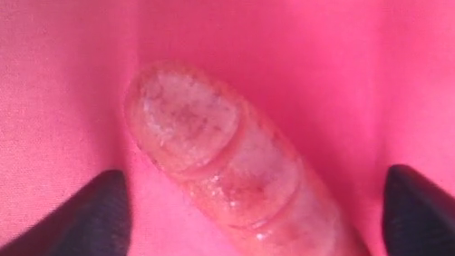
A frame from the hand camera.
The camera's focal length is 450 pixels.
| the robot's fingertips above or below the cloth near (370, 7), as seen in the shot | below |
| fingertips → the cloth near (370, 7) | 2.5 inches |
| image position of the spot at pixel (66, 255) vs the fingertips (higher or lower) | lower |
